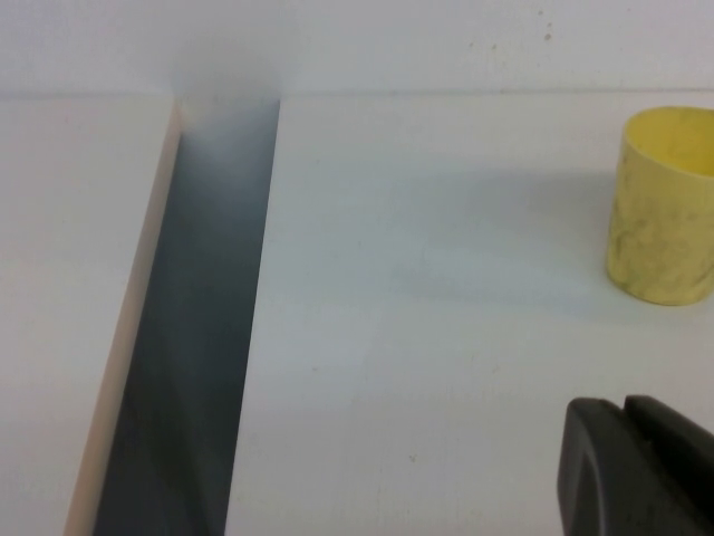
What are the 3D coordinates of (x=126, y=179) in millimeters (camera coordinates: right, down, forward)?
(-157, -68, 469)

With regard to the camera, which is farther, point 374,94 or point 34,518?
point 374,94

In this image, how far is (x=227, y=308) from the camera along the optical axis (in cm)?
71.8

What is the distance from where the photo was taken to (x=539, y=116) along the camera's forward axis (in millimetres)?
547

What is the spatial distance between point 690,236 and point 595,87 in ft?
0.964

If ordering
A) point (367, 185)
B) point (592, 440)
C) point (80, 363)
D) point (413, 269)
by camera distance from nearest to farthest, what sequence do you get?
point (592, 440) < point (80, 363) < point (413, 269) < point (367, 185)

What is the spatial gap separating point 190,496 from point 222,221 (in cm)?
35.3

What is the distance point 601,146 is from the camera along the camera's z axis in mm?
509

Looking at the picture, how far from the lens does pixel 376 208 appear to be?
0.444m

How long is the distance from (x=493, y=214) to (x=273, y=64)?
0.236 metres

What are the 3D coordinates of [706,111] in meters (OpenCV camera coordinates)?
(0.184, -0.086, 0.353)

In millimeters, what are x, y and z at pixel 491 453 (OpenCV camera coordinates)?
(60, 77, 295)

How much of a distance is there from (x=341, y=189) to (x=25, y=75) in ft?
0.964

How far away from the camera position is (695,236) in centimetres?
32.8

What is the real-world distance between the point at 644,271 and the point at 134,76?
1.373 feet

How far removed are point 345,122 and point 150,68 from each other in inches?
6.53

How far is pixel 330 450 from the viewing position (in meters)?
0.297

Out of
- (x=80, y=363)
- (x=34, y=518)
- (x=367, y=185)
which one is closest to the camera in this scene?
(x=34, y=518)

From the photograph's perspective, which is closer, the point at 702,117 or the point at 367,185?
the point at 702,117

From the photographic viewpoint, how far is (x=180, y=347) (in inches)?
29.52

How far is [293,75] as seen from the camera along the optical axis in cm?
56.1

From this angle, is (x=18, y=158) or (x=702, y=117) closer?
(x=702, y=117)

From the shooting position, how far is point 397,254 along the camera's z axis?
0.406 metres
